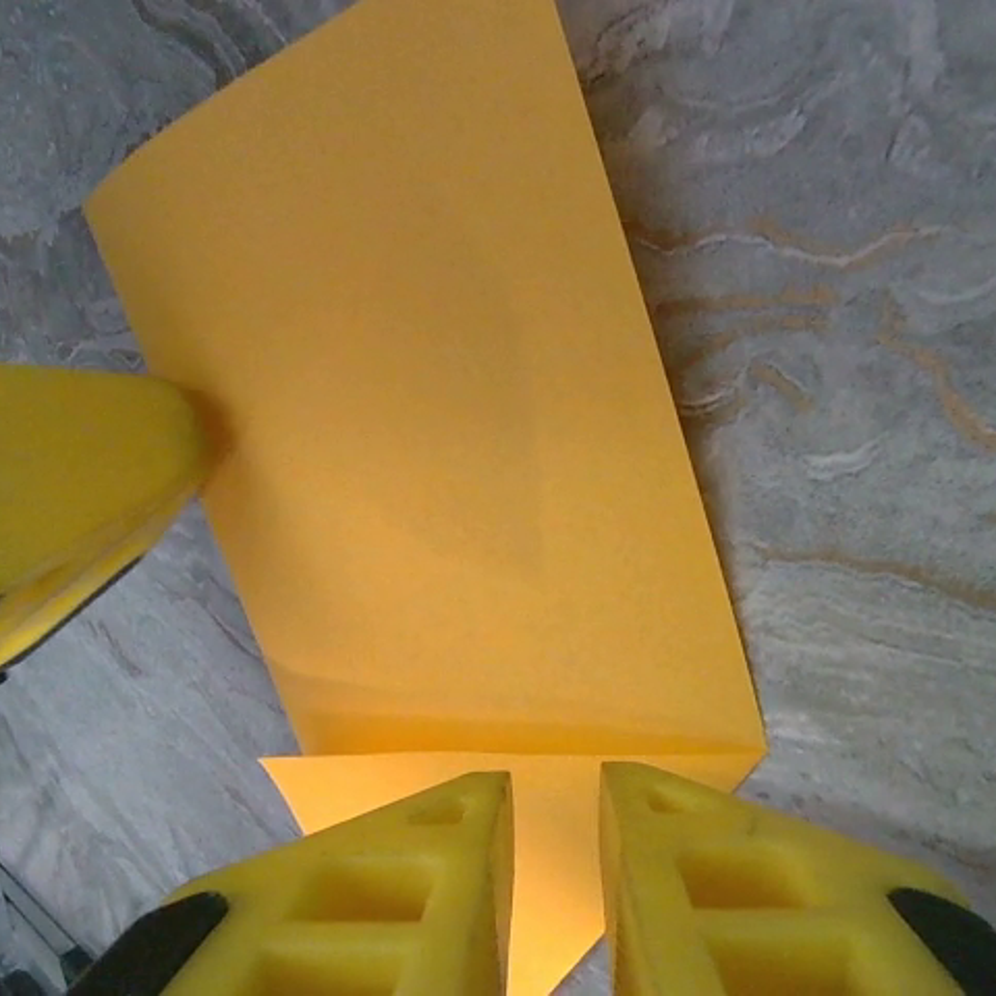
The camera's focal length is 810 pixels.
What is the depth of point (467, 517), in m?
0.118
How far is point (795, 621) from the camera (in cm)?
9.8
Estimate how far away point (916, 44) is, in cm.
7.5
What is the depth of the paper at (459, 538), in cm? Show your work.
Actual span ≈ 14.4 cm
Opposite edges: (299, 45), (591, 943)
Span in the image = √((591 - 299)² + (943 - 45)²) = 944 px
Distance = focal length × actual span / span in the image = 810 × 14.4 / 944 = 12.4 cm
